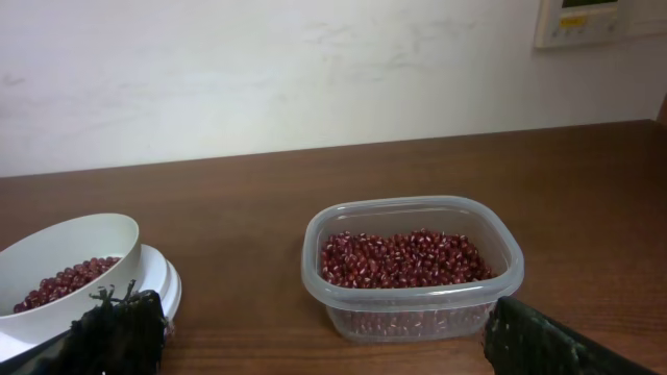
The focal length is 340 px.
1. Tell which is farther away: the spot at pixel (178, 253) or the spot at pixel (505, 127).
The spot at pixel (505, 127)
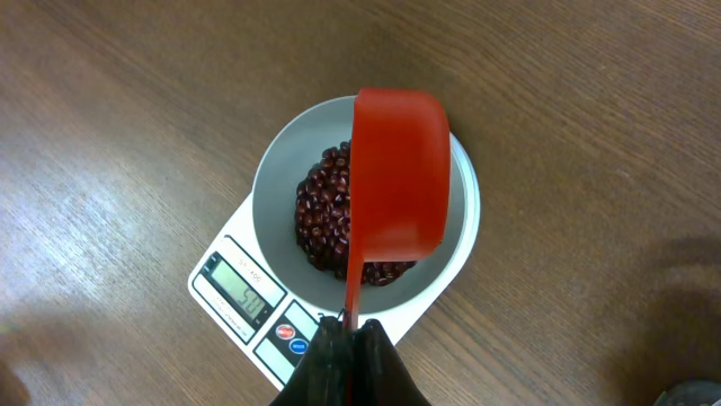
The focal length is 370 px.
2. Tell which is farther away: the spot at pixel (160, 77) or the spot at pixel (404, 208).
The spot at pixel (160, 77)
